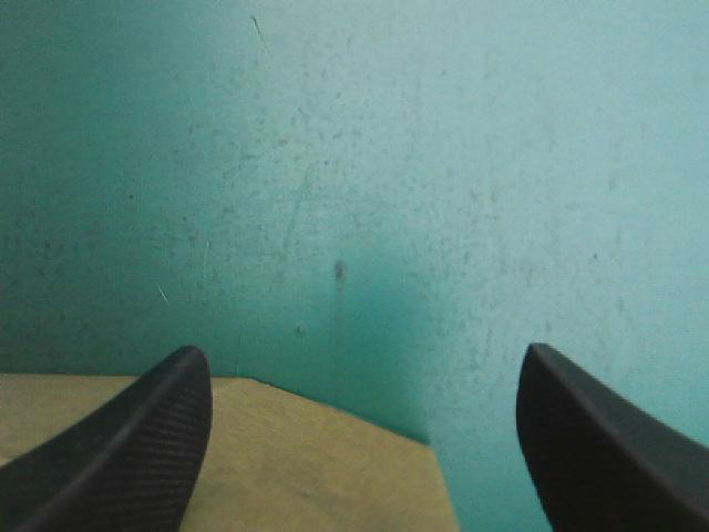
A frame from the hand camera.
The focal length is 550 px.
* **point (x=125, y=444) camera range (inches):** 3.3
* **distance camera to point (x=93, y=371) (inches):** 11.6
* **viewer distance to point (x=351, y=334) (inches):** 11.4
